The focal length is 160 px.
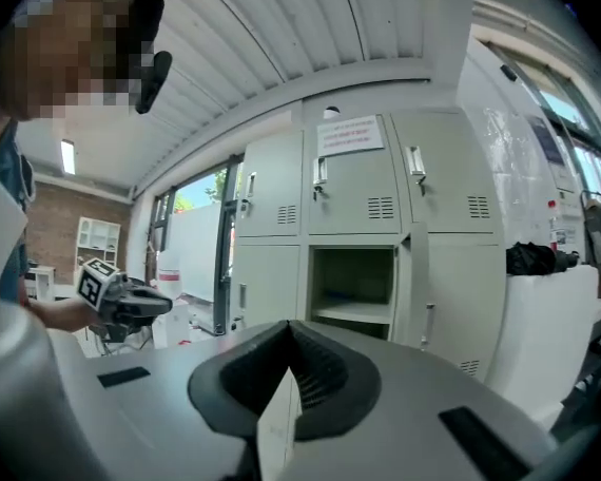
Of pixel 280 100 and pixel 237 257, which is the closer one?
pixel 237 257

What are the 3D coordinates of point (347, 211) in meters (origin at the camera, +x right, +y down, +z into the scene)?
(0.141, -0.086, 0.465)

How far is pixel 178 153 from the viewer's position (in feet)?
6.264

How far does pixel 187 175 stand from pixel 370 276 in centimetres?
311.9

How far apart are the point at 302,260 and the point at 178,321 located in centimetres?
158.3

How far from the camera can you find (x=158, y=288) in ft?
3.975

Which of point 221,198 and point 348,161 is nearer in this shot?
point 348,161

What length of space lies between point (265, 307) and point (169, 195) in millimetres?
3543

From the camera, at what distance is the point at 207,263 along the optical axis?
1.855 m

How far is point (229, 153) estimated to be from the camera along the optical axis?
72.67 inches

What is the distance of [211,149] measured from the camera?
5.615 ft

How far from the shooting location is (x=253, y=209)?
1.991ft

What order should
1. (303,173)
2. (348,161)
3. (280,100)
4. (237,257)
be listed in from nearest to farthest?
1. (348,161)
2. (303,173)
3. (237,257)
4. (280,100)

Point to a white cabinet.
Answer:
(541, 312)

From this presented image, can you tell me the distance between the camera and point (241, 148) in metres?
1.766

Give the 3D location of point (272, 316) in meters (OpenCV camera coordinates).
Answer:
(-0.093, 0.263, 0.509)

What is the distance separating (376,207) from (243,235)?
0.489 metres

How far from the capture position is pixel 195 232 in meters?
2.058
